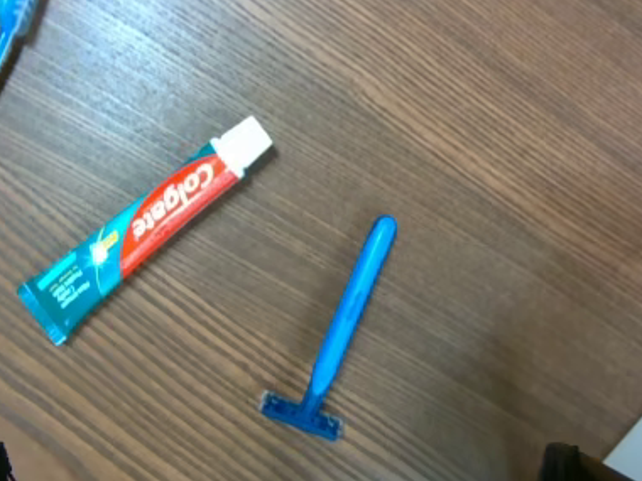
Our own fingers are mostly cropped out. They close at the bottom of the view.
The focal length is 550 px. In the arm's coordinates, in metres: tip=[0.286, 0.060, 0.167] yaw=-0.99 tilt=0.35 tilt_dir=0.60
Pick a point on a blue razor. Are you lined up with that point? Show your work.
Blue razor: pixel (303, 416)
Spot straight below the gripper: (277, 305)
Error right in the image ≈ 0.013 m
Error up in the image ≈ -0.053 m
Image right, in the arm's axes = (cos(yaw), sin(yaw)) = (cos(-0.99), sin(-0.99)) = (0.549, -0.836)
Image up, in the arm's axes = (-sin(yaw), cos(yaw)) = (0.836, 0.549)
Move = error right × image right + error up × image up = 0.013 × (0.549, -0.836) + (-0.053) × (0.836, 0.549) = (-0.037, -0.040) m
Target = tip + move = (0.286, 0.060) + (-0.037, -0.040) = (0.249, 0.020) m
Length of the move = √((-0.037)² + (-0.040)²) = 0.054 m
Lined up (within 0.02 m)? 0.054 ≥ 0.02, so no
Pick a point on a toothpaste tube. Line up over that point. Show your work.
Toothpaste tube: pixel (63, 294)
Spot straight below the gripper: (277, 305)
Error right in the image ≈ -0.102 m
Error up in the image ≈ 0.006 m
Image right, in the arm's axes = (cos(yaw), sin(yaw)) = (cos(-0.99), sin(-0.99)) = (0.549, -0.836)
Image up, in the arm's axes = (-sin(yaw), cos(yaw)) = (0.836, 0.549)
Move = error right × image right + error up × image up = -0.102 × (0.549, -0.836) + 0.006 × (0.836, 0.549) = (-0.051, 0.089) m
Target = tip + move = (0.286, 0.060) + (-0.051, 0.089) = (0.235, 0.149) m
Length of the move = √((-0.051)² + 0.089²) = 0.103 m
Lined up to begin with (within 0.02 m)? 0.103 ≥ 0.02, so no
